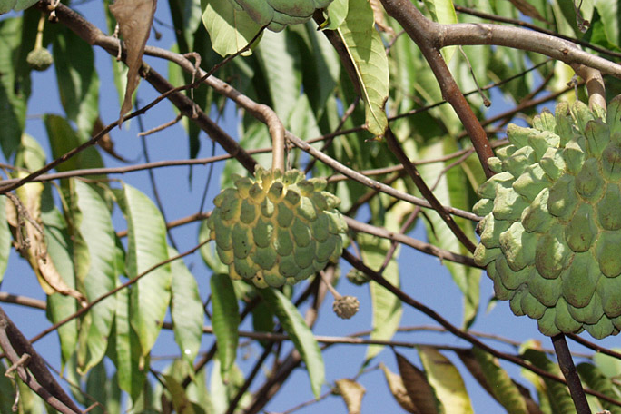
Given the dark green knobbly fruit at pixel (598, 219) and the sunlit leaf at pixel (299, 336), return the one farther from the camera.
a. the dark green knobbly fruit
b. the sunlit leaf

b

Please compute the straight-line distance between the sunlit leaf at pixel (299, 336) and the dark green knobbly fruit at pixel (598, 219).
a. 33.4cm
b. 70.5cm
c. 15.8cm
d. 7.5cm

a

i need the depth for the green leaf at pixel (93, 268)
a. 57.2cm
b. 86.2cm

b

